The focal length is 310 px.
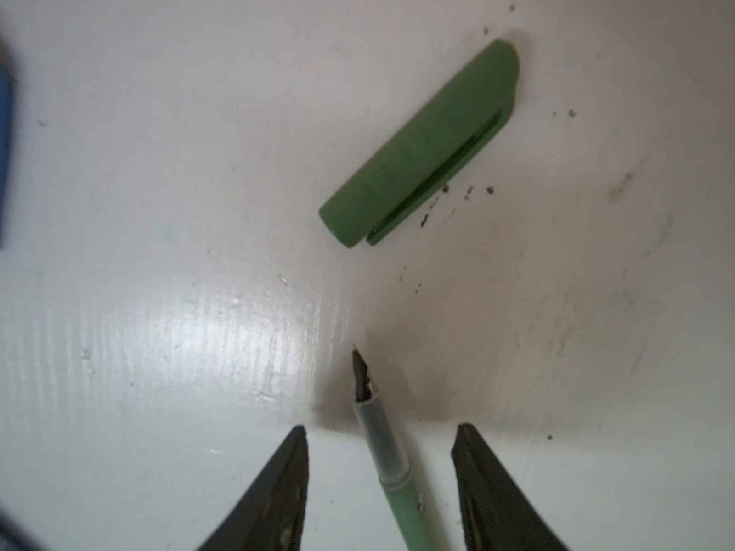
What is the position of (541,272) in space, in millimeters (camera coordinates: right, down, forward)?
(53, -1, 90)

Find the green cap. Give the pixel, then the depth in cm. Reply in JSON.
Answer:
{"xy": [423, 143], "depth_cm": 7.1}

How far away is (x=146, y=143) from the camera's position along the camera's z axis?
0.272 ft

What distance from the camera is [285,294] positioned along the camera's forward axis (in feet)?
0.309

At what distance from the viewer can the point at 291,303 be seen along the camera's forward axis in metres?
0.095

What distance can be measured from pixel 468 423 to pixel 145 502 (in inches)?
4.62

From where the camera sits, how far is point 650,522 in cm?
11.5

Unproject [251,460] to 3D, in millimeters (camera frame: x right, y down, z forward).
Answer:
(-40, 60, 111)

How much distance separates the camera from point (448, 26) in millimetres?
75

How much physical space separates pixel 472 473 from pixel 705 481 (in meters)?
0.108

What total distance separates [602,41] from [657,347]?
0.087m

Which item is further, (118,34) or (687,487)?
(687,487)

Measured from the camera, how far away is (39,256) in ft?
0.303

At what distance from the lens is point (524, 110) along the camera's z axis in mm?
79

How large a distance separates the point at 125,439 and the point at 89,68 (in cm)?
10.4

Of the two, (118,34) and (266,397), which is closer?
(118,34)

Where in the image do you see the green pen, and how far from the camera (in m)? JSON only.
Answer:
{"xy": [396, 495], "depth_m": 0.104}

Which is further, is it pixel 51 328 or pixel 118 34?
pixel 51 328

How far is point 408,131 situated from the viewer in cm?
7.2
